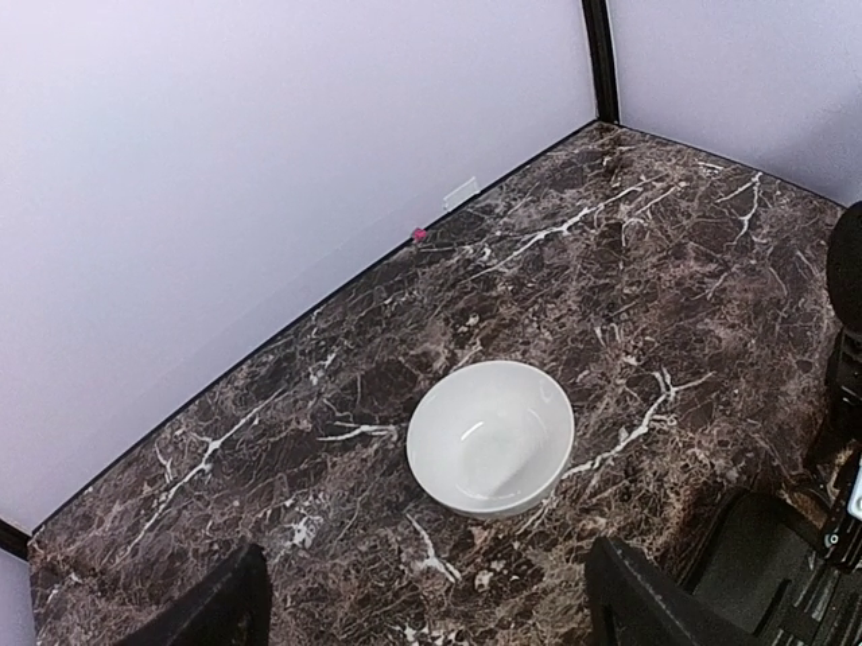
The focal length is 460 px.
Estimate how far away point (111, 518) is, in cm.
42.6
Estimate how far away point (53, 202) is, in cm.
34.3
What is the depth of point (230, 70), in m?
0.393
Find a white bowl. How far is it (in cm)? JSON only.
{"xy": [492, 429], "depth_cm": 35.5}
